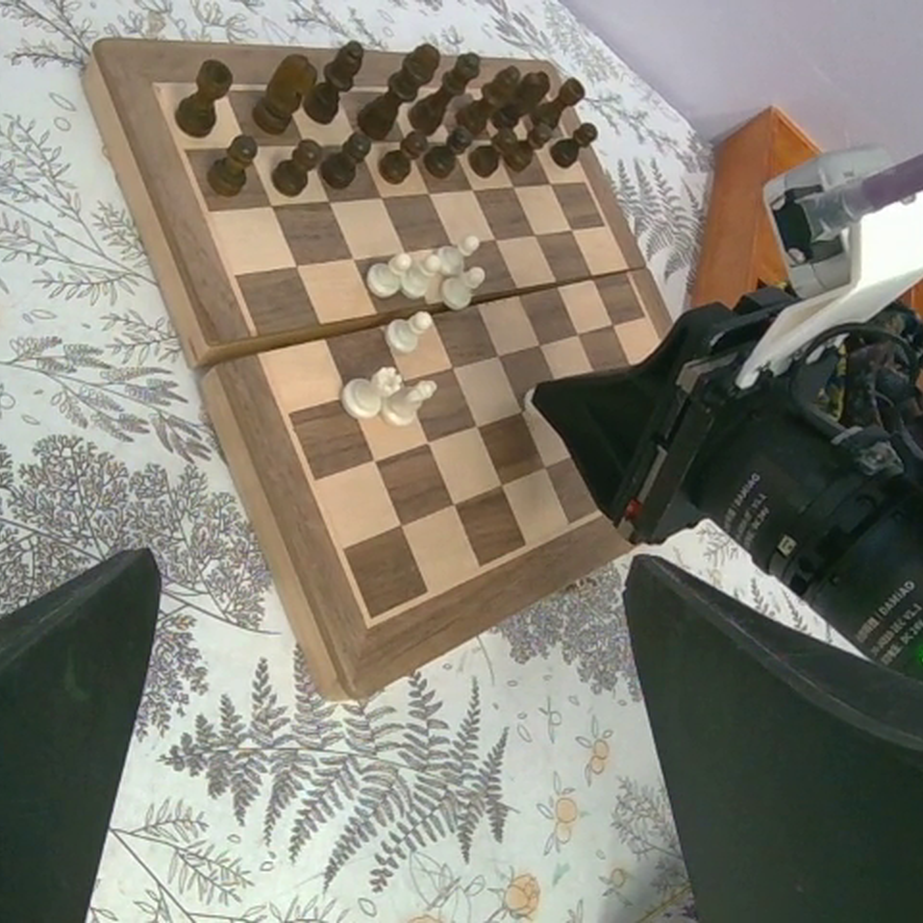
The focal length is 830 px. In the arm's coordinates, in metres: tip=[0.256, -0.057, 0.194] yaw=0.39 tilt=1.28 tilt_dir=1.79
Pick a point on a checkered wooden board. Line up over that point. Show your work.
Checkered wooden board: pixel (429, 523)
Going straight down, the gripper lands at: (140, 679)
Gap right in the image ≈ 0.111 m
Gap up in the image ≈ 0.070 m
Image right, in the arm's axes = (cos(yaw), sin(yaw)) = (cos(0.39), sin(0.39)) = (0.925, 0.380)
Image up, in the arm's axes = (-sin(yaw), cos(yaw)) = (-0.380, 0.925)
Move = gap right · image right + gap up · image up = 0.111 · (0.925, 0.380) + 0.070 · (-0.380, 0.925) = (0.076, 0.107) m
Target = tip + move = (0.256, -0.057) + (0.076, 0.107) = (0.332, 0.050) m
Length of the move = √(0.076² + 0.107²) = 0.131 m
Lined up before the move (within 0.02 m)? 0.131 ≥ 0.02, so no
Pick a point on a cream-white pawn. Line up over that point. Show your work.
Cream-white pawn: pixel (366, 393)
Going straight down, the gripper lands at: (140, 679)
Gap right in the image ≈ 0.074 m
Gap up in the image ≈ 0.121 m
Image right, in the arm's axes = (cos(yaw), sin(yaw)) = (cos(0.39), sin(0.39)) = (0.925, 0.380)
Image up, in the arm's axes = (-sin(yaw), cos(yaw)) = (-0.380, 0.925)
Move = gap right · image right + gap up · image up = 0.074 · (0.925, 0.380) + 0.121 · (-0.380, 0.925) = (0.022, 0.140) m
Target = tip + move = (0.256, -0.057) + (0.022, 0.140) = (0.278, 0.083) m
Length of the move = √(0.022² + 0.140²) = 0.142 m
Lined up before the move (within 0.02 m)? 0.142 ≥ 0.02, so no
